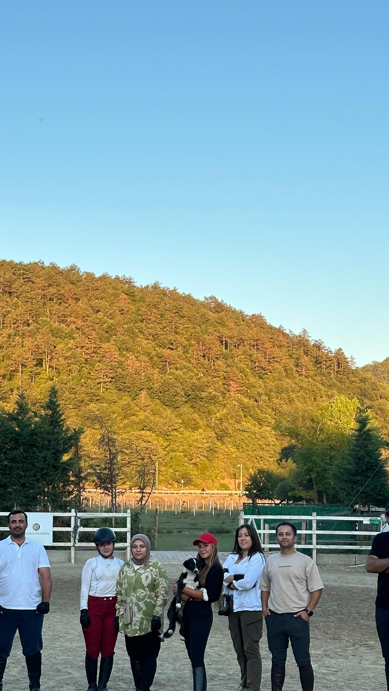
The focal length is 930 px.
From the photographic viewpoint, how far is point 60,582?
20.5 metres

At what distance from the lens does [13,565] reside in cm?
826

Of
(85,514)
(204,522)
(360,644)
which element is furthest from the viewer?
(204,522)

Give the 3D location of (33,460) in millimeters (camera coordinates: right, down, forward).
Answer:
(-7030, 5071, 40225)

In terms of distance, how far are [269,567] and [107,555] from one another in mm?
1608

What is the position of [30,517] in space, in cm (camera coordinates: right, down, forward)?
(-435, 459, 2439)

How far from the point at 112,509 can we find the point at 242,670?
32.9 m

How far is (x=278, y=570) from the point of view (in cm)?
784

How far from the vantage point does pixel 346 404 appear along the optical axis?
67209 mm

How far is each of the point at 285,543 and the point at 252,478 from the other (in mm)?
62618

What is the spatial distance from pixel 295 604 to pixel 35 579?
2336mm

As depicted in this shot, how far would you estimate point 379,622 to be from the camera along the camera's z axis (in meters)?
7.65

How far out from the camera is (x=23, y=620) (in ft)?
26.8

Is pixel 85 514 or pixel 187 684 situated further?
pixel 85 514

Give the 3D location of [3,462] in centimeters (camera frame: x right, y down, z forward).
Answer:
(-834, 514, 4016)

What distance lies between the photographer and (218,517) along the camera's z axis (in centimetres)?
6659

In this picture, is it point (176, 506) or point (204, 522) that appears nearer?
point (204, 522)

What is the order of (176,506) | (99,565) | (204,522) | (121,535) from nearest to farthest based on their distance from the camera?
(99,565) → (121,535) → (204,522) → (176,506)

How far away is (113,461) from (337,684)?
35810 millimetres

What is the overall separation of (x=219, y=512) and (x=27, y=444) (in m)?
35.1

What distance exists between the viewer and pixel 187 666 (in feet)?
34.3

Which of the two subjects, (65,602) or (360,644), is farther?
(65,602)

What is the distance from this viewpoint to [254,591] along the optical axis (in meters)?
8.46
